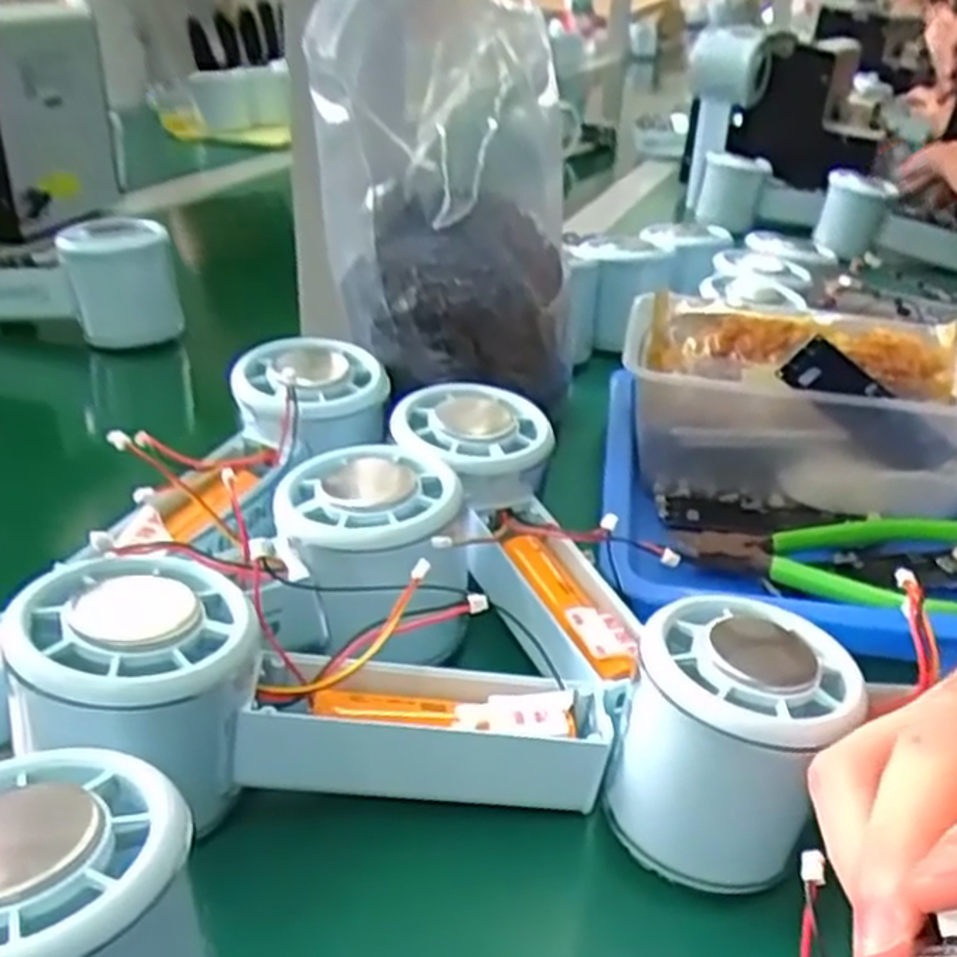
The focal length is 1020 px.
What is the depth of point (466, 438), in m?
0.353
